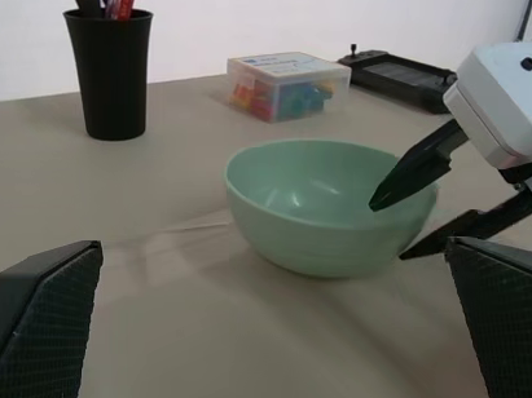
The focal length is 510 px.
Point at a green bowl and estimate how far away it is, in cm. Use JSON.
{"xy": [299, 195], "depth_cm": 38.3}
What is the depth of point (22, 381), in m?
0.066
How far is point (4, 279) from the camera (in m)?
0.076
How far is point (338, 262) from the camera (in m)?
0.293
